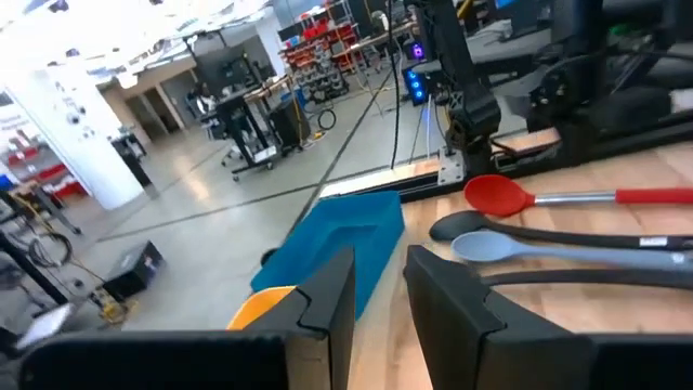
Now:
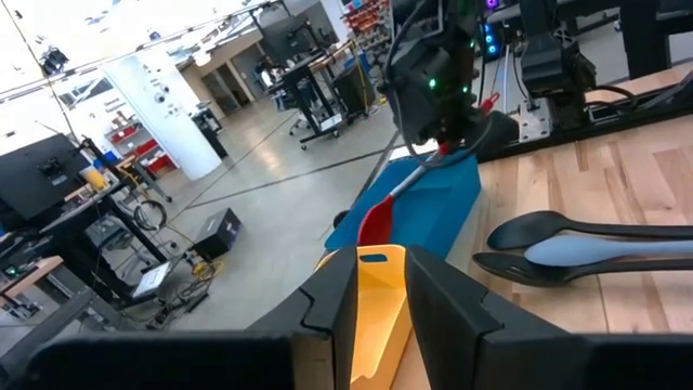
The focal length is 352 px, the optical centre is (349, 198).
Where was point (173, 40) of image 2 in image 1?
[95, 59]
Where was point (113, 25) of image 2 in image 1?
[19, 36]
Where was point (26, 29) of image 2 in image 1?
out of view
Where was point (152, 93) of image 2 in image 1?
[64, 113]
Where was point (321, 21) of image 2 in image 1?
[258, 54]
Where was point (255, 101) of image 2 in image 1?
[185, 128]
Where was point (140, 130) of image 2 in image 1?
[45, 152]
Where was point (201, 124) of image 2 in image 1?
[123, 149]
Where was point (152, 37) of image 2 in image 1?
[69, 53]
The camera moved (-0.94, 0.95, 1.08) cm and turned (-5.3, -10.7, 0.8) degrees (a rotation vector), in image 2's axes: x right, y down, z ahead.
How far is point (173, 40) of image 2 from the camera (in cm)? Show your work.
Same point in image 1: (95, 59)
Lens distortion: small
Without the rotation = (95, 59) rotated by (5.3, 10.7, -0.8) degrees = (175, 40)
Parallax in x = 175 − 173 = 2 px, too small to triangulate
Estimated depth ≈ 558.8 cm
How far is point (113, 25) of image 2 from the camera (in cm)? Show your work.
Same point in image 1: (19, 36)
Lens distortion: small
Without the rotation = (19, 36) rotated by (5.3, 10.7, -0.8) degrees = (112, 25)
Parallax in x = 112 − 113 = -1 px, too small to triangulate
Estimated depth ≈ 486.1 cm
